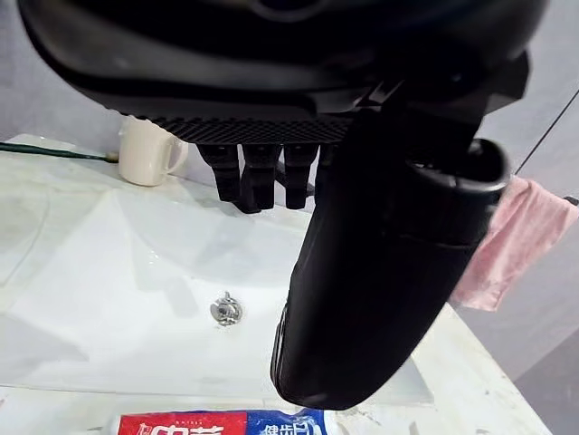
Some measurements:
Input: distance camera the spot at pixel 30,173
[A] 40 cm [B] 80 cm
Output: A
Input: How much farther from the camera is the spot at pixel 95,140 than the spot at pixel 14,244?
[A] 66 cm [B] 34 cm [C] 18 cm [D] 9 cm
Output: C
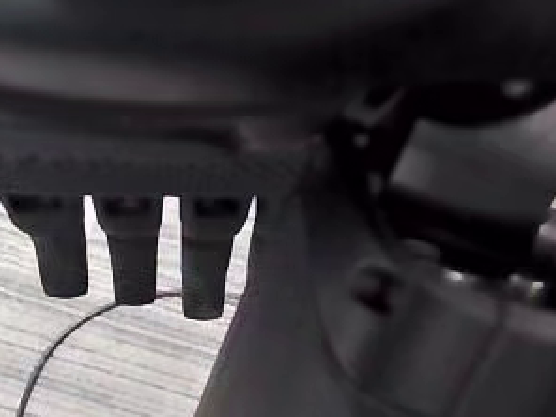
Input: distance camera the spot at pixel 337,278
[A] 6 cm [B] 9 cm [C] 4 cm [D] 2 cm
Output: A
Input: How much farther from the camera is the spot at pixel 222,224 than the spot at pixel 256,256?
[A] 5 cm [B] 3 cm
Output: A
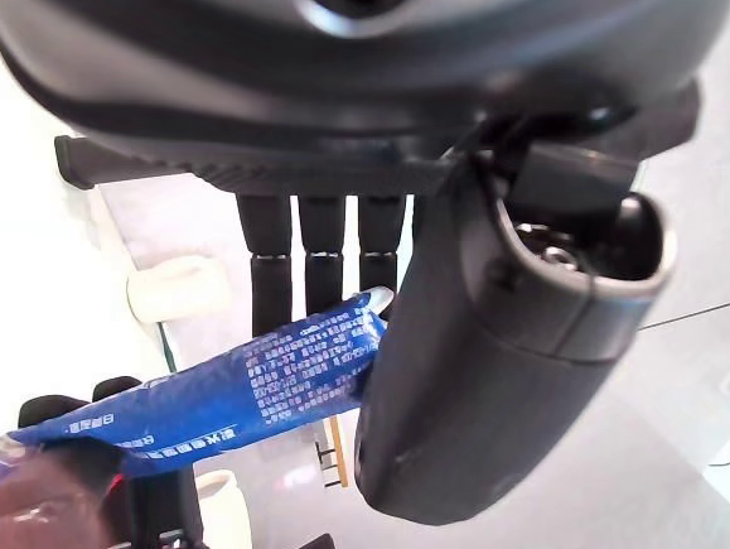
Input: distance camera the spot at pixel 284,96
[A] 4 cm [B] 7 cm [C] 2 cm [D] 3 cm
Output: A
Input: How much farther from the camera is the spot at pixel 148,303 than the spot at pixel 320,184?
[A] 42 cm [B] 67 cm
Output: A
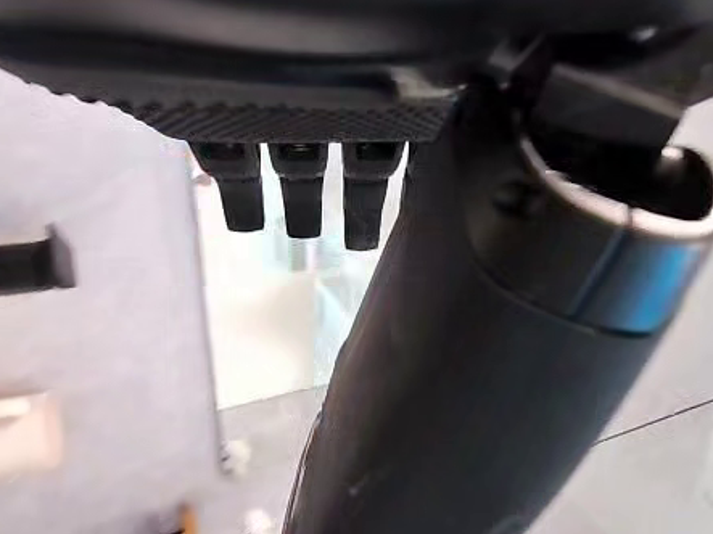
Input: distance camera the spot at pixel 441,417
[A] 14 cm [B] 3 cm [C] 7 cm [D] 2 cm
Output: C
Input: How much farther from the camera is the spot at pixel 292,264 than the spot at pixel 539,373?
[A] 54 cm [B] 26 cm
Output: A
